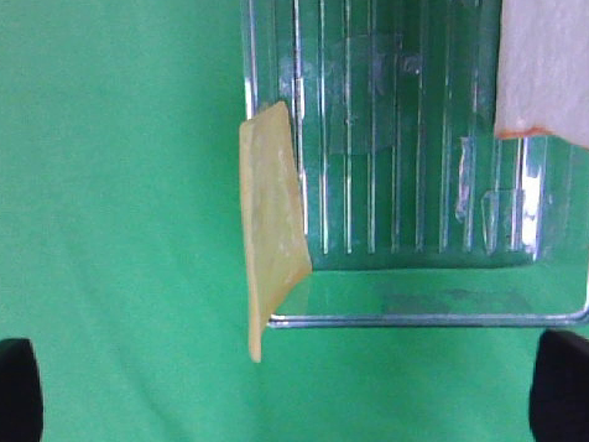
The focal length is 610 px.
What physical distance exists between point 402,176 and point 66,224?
0.159 m

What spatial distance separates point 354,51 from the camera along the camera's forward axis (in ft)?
0.872

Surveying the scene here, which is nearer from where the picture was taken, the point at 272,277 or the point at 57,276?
the point at 272,277

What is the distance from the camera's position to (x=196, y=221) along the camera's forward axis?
286mm

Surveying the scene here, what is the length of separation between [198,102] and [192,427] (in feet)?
0.533

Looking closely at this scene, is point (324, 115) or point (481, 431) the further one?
point (481, 431)

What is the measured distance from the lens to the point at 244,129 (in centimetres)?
19.1

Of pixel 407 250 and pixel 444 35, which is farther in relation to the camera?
pixel 407 250

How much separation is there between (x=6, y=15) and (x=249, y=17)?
10.6 cm

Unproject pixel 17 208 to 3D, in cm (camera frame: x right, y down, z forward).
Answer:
(-13.0, -0.6, 28.7)

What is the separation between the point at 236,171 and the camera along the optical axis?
28.0 cm

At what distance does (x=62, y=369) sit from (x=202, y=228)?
103mm

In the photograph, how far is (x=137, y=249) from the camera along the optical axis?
29.0cm

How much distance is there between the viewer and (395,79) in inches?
10.56

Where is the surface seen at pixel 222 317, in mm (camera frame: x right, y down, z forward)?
(-35, 47, 296)

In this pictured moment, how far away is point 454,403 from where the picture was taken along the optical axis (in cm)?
30.3

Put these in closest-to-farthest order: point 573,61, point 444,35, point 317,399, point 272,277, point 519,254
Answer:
point 573,61
point 272,277
point 444,35
point 519,254
point 317,399

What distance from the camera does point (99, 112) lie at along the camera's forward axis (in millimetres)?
275

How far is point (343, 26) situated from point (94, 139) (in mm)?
122

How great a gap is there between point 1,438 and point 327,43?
0.207 m

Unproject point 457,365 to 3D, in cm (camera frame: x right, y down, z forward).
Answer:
(7.9, 7.0, 29.9)

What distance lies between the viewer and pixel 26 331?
0.987 feet

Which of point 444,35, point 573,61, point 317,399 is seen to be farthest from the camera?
point 317,399
